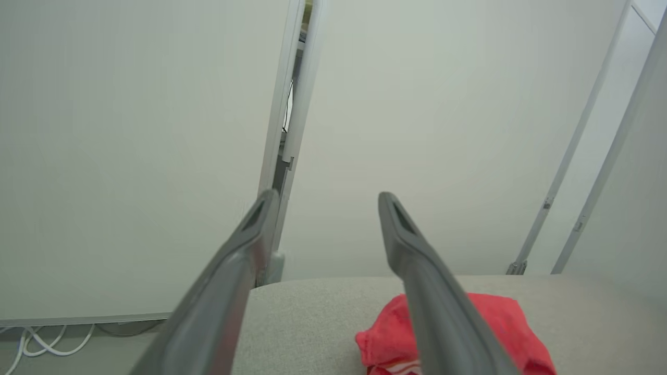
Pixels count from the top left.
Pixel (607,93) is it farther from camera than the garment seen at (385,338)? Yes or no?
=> yes
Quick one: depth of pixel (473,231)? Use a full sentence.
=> In this image, the depth of pixel (473,231) is roughly 94.6 centimetres.
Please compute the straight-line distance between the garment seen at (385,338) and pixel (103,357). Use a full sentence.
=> Measured point to point, the garment seen at (385,338) and pixel (103,357) are 69.0 centimetres apart.
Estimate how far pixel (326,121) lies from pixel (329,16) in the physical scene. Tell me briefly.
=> The distance separating pixel (329,16) and pixel (326,121) is roughly 21.4 centimetres.
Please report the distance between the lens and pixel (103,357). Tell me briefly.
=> The image puts pixel (103,357) at a depth of 54.1 centimetres.
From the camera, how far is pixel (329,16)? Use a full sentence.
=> From where the picture was taken, pixel (329,16) is about 52.0 centimetres away.
